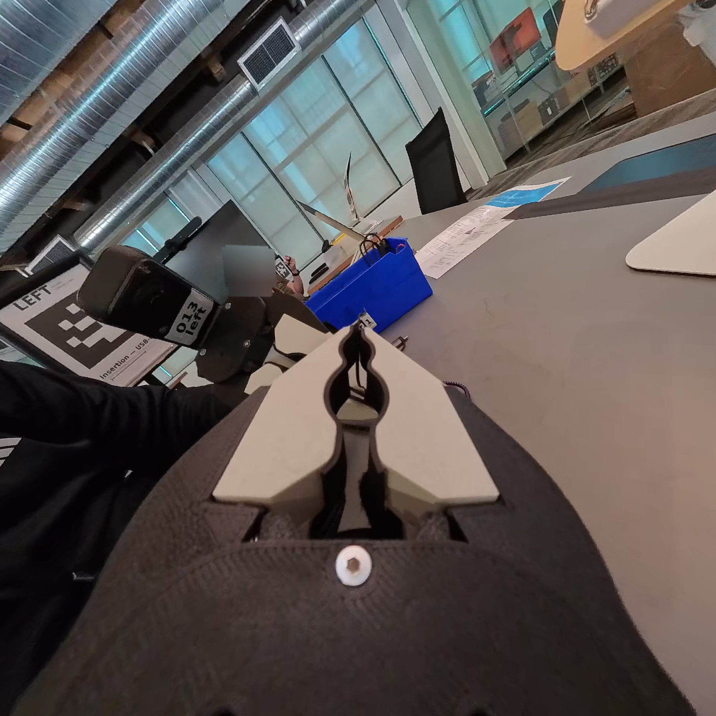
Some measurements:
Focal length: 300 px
Which object lies further away from the lens, the spot at (655,638) or the blue bin seen at (371,282)?
blue bin seen at (371,282)
Give me the depth of the spot at (349,0). Give it in millimetres. Roughly is fine.
3465
Give the depth of the spot at (467,146) relative to the camera. Give it in millimetres. Roughly is fine.
4349
Check whether the distance from the camera to the spot at (158,357) is below 2000 mm.
yes
